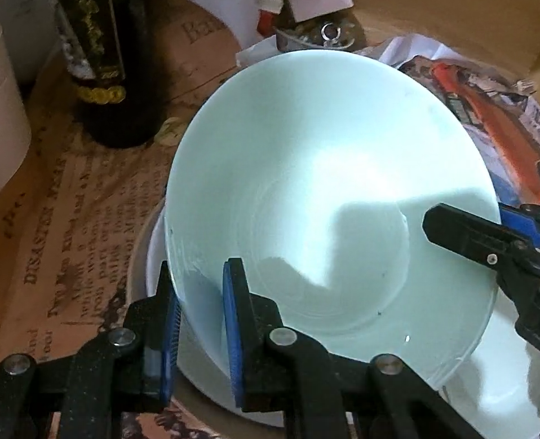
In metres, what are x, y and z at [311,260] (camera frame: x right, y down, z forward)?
(0.020, 0.019, 0.159)

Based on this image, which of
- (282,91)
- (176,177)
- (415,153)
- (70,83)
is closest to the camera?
(176,177)

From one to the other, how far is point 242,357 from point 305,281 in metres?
0.083

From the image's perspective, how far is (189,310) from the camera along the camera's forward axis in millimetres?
96

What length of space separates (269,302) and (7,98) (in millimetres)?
187

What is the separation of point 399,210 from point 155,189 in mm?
163

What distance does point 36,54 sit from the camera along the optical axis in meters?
0.222

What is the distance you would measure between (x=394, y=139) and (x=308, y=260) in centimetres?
7.3

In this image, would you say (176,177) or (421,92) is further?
(421,92)

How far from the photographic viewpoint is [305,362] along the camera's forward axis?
0.073 m

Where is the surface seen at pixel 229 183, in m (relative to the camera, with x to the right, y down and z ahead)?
(-0.016, -0.015, 0.139)

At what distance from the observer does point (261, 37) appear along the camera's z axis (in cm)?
31.4

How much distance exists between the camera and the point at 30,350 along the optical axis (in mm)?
158

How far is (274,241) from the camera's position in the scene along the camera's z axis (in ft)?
0.511

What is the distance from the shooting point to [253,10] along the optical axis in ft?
0.888

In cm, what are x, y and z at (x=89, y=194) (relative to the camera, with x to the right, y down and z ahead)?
(-13.5, -1.7, 23.5)

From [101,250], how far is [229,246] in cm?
11.0

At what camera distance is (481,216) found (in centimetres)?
14.3

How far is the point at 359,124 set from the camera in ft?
0.530

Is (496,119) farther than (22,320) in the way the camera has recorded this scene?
Yes

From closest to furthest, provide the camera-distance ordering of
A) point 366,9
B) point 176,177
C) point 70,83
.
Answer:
point 176,177 → point 70,83 → point 366,9

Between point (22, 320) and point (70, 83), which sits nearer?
point (22, 320)

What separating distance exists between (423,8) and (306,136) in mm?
404
